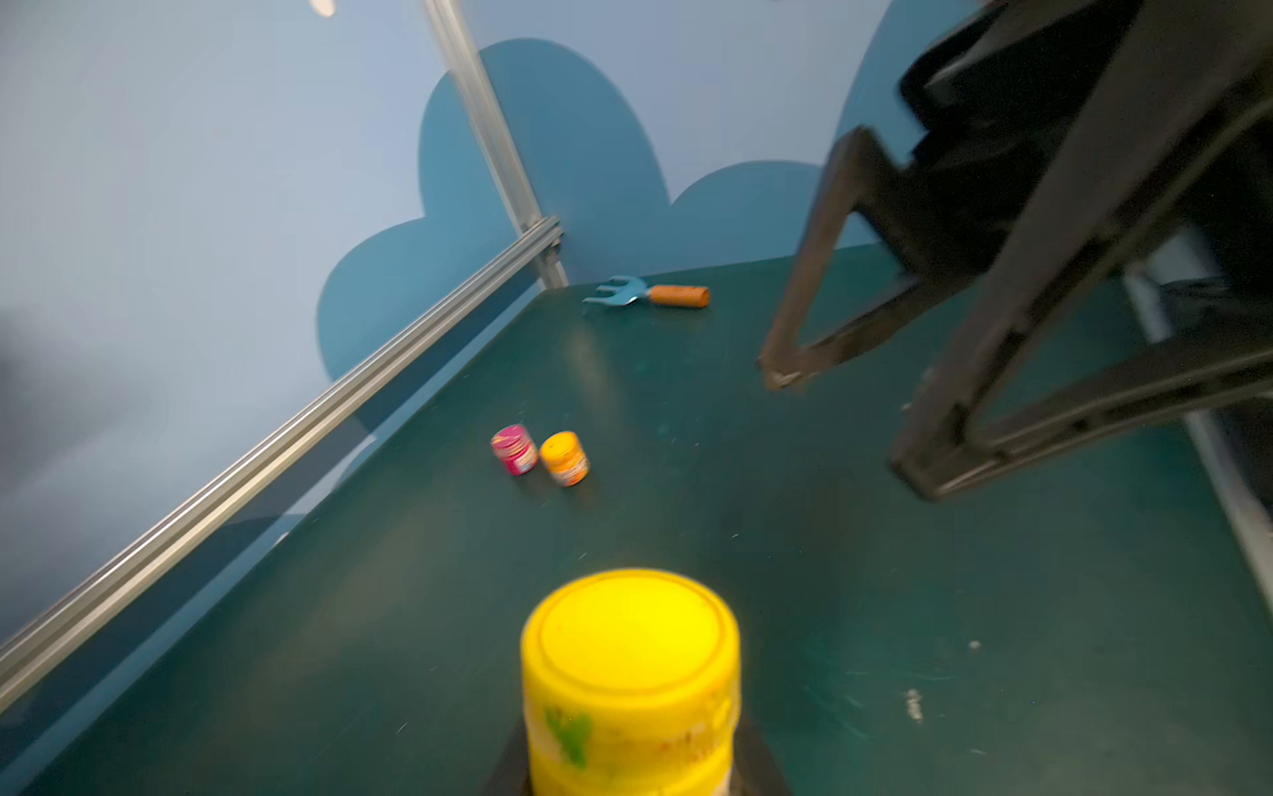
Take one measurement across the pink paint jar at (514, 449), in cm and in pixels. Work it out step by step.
True size ≈ 4.2 cm
Endpoints: (503, 429), (527, 471)
Size in pixels = √((527 − 503)² + (471 − 429)²) = 48 px
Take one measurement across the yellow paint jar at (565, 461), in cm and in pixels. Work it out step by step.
True size ≈ 4.3 cm
Endpoints: (552, 435), (576, 483)
Size in pixels = √((576 − 552)² + (483 − 435)²) = 54 px
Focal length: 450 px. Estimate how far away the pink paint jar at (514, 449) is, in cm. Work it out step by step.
Depth = focal length × true size / size in pixels = 450 × 4.2 / 48 = 39.4 cm
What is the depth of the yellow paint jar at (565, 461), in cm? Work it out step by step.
Depth = focal length × true size / size in pixels = 450 × 4.3 / 54 = 35.8 cm
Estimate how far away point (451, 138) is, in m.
0.606
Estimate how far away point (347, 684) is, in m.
0.304
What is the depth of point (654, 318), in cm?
55.9
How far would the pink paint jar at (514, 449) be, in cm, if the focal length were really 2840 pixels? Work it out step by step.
Depth = focal length × true size / size in pixels = 2840 × 4.2 / 48 = 248.5 cm
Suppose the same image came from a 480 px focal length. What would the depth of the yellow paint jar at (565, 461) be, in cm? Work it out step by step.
Depth = focal length × true size / size in pixels = 480 × 4.3 / 54 = 38.2 cm
